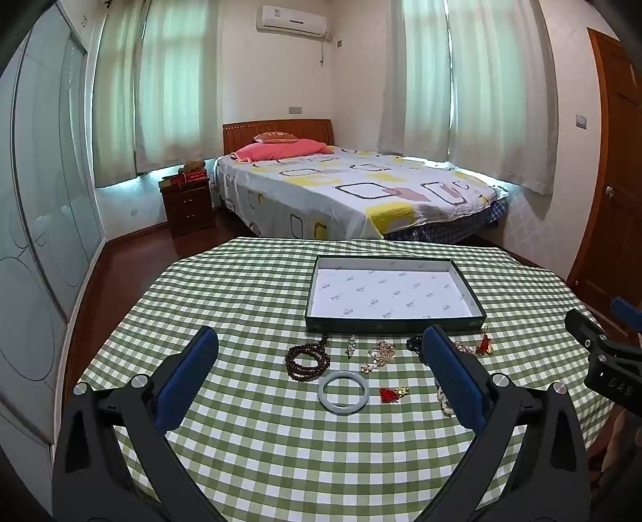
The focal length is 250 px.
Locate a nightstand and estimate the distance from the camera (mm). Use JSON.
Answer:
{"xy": [188, 207], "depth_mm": 1956}

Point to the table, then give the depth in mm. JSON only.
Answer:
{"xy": [281, 461], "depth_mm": 212}

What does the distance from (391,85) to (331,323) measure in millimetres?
2311

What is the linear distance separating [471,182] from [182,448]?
1833 millimetres

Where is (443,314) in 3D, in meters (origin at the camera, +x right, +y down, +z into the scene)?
(0.237, 0.106, 0.429)

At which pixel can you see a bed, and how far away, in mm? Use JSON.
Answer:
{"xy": [341, 189], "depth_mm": 968}

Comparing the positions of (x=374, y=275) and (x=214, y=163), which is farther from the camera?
(x=214, y=163)

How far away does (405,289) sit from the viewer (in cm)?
50.6

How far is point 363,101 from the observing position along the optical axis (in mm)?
2280

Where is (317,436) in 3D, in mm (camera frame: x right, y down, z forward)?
(-4, 217, 245)

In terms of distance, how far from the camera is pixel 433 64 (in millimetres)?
1393

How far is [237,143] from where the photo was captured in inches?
88.85

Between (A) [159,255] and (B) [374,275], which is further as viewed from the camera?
(A) [159,255]

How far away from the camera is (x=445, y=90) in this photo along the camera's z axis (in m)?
1.443

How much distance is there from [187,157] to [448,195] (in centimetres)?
223.4

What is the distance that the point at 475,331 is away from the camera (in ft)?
1.256

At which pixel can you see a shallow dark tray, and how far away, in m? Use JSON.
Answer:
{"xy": [317, 300], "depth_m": 0.480}

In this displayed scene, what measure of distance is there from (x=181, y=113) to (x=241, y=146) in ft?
2.456

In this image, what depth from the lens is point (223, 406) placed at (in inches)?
10.81

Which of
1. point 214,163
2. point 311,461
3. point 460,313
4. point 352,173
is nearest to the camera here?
point 311,461

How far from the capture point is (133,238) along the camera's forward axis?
1986mm
